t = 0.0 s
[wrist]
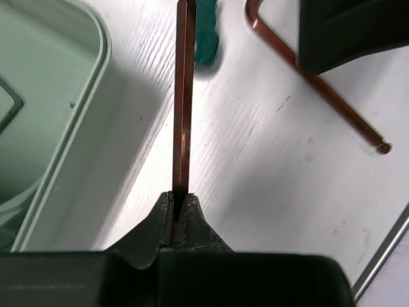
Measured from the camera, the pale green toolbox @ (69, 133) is 6 inches away.
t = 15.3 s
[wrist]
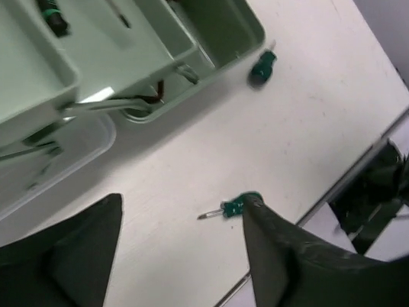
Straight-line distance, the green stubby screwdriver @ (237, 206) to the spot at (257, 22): 10 inches.
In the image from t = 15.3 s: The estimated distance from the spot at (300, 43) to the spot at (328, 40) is 3 inches.
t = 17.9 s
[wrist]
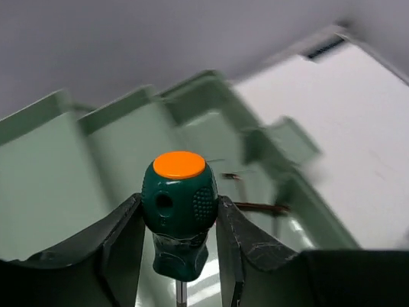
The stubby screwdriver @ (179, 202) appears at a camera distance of 5 inches.
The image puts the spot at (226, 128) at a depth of 25 inches.
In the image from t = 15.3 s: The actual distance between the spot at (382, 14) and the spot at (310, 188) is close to 17 inches.
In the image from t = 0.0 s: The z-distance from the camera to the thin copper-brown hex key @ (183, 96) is 5 inches.
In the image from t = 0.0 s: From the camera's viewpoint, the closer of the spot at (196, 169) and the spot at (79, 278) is the spot at (79, 278).
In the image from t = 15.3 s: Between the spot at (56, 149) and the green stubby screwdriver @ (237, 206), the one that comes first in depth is the spot at (56, 149).
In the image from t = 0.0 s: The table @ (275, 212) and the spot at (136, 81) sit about 7 inches from each other.
